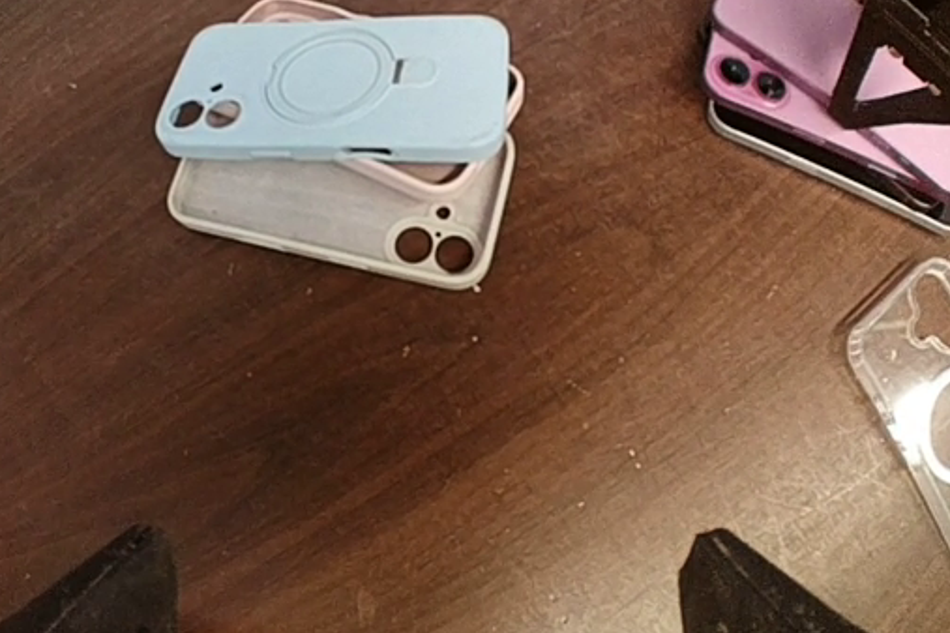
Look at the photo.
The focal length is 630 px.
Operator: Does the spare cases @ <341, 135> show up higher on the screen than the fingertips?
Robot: yes
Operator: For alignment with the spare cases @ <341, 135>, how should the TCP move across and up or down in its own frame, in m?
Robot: 0.035 left, then 0.027 up
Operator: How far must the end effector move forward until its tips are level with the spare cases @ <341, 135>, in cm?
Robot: 17.6
